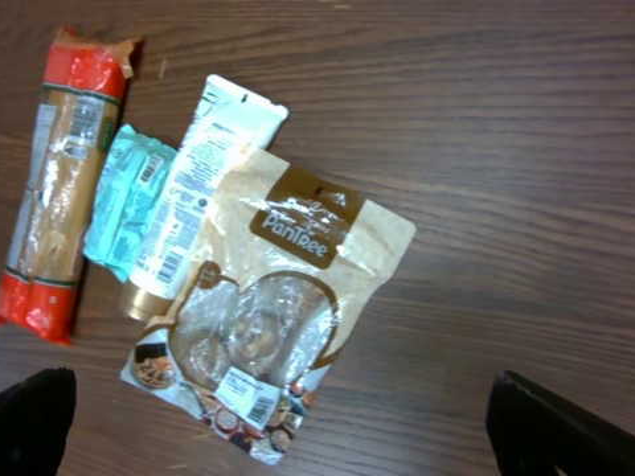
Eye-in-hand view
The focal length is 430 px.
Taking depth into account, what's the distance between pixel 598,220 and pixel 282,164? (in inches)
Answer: 9.1
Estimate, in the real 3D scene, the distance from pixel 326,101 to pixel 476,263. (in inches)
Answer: 6.9
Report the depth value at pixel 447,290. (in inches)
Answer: 13.0
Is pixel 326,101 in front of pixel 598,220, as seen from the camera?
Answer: No.
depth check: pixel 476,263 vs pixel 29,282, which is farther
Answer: pixel 29,282
